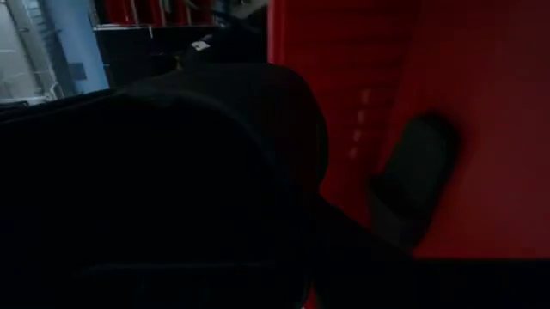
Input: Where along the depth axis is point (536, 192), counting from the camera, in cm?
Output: Approximately 26.2 centimetres
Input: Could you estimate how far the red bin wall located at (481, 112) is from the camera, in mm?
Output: Approximately 293 millimetres
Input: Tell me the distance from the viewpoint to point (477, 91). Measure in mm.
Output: Approximately 294 millimetres
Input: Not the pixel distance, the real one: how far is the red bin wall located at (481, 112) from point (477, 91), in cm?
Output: Approximately 2.3 centimetres
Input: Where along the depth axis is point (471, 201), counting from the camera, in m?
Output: Approximately 0.322 metres
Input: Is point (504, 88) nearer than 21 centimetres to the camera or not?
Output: No
